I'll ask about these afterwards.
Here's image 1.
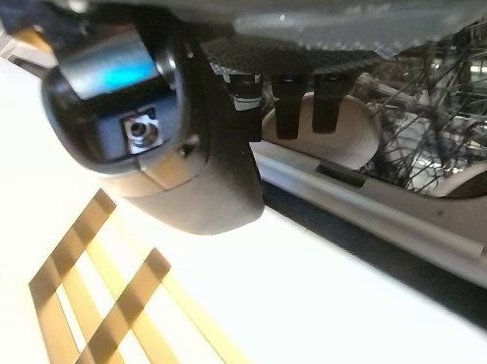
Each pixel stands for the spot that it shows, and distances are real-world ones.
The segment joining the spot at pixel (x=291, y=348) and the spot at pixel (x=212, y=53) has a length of 73mm.
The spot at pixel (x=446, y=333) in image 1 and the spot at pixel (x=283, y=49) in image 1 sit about 82mm from each other.
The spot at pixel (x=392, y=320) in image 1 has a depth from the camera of 82mm.
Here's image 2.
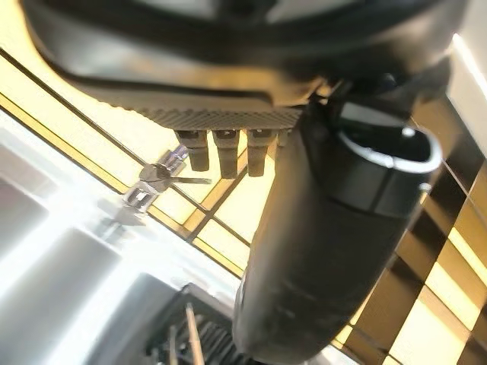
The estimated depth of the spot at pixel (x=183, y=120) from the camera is 76mm.
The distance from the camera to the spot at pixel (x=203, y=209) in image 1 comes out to 75mm.
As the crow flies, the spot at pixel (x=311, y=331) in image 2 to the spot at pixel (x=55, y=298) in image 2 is 300mm.
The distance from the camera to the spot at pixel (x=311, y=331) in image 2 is 72mm.
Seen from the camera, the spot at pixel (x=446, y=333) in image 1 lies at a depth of 72mm.
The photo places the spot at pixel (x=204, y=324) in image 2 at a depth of 296mm.
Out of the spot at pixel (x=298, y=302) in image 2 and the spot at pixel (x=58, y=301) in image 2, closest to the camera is the spot at pixel (x=298, y=302) in image 2.
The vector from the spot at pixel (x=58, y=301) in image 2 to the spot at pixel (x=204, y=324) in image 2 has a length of 162mm.
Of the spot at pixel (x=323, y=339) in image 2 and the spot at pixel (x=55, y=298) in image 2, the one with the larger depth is the spot at pixel (x=55, y=298) in image 2.
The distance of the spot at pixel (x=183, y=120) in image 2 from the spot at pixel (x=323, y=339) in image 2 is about 83mm.
